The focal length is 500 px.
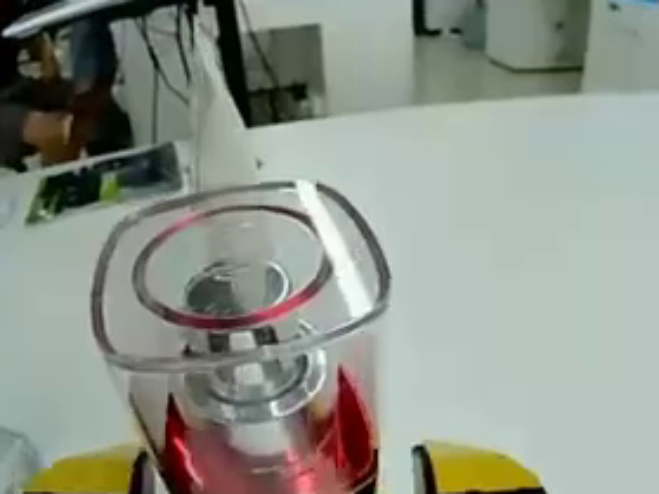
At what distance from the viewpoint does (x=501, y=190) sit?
0.417m

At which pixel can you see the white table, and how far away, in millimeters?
[610,268], 317 millimeters

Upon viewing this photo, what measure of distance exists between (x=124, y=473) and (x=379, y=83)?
209.1cm

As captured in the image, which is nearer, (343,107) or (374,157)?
(374,157)

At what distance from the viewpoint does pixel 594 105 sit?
0.605m

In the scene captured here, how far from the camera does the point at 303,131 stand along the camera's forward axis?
0.543 meters

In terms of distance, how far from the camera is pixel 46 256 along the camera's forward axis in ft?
1.179

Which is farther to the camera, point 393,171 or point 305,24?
point 305,24

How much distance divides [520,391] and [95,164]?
1.546 feet

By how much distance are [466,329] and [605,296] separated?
0.105 metres

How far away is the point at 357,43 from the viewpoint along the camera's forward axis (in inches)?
75.15

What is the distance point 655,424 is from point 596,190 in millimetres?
256

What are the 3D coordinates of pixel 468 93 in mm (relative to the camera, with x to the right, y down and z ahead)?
(868, -931, 2894)

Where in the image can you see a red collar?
[341, 450]

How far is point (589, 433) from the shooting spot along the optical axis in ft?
0.696

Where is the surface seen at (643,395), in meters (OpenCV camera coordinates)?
(0.173, 0.081, 0.225)

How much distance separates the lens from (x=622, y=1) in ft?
6.775

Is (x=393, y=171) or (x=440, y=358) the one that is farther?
(x=393, y=171)

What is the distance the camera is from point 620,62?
7.372ft
